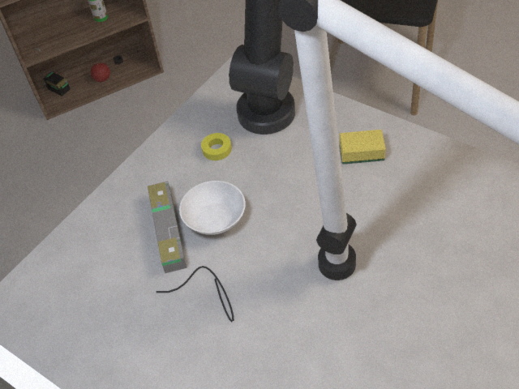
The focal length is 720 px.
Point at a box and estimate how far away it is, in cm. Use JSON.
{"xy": [166, 228], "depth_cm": 137.6}
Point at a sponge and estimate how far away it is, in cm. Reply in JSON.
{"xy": [362, 147], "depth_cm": 146.0}
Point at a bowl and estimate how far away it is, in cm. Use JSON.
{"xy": [212, 207], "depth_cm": 143.8}
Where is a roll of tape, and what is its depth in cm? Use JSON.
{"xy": [214, 141], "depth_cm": 154.6}
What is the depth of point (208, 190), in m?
1.443
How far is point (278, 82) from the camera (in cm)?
145.3
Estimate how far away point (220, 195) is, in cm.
144.3
